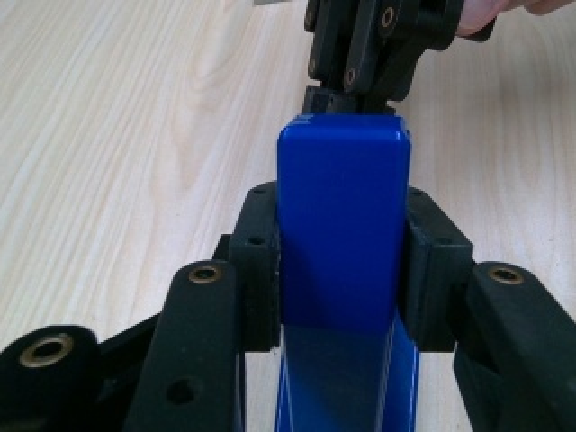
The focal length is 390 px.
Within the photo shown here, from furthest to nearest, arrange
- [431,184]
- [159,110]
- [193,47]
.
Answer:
[193,47]
[159,110]
[431,184]

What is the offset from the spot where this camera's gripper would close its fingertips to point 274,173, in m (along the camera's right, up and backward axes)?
(-0.023, 0.031, -0.102)

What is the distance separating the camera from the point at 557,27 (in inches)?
8.64

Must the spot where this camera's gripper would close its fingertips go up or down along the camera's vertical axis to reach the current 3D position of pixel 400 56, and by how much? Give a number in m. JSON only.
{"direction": "up", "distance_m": 0.055}

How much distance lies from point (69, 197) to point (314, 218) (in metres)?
0.21

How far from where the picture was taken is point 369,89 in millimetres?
124

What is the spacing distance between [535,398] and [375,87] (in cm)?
10.0

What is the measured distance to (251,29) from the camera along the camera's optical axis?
0.914 ft

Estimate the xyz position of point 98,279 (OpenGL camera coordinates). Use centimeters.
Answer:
(-9.9, -3.3, -20.8)

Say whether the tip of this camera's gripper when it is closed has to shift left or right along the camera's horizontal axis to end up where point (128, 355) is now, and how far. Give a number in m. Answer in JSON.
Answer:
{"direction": "left", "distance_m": 0.042}

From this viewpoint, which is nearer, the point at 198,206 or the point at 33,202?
the point at 198,206

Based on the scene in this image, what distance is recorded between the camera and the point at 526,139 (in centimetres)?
19.0

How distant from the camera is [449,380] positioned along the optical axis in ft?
0.49

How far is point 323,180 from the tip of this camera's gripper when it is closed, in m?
0.04

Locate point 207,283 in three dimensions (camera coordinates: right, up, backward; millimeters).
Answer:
(-14, -12, -68)

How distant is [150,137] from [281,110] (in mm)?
85

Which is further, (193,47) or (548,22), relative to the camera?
(193,47)

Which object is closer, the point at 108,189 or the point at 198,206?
the point at 198,206

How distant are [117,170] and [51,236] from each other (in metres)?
0.05

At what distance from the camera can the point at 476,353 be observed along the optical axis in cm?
6.9

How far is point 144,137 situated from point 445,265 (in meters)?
0.22

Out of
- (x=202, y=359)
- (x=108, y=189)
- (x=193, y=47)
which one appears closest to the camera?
(x=202, y=359)

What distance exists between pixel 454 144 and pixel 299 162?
0.505 ft

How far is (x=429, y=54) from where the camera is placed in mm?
231

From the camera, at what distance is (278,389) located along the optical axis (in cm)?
16.3

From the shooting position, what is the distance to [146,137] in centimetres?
25.0

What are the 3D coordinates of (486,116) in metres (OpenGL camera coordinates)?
(0.106, 0.053, -0.202)
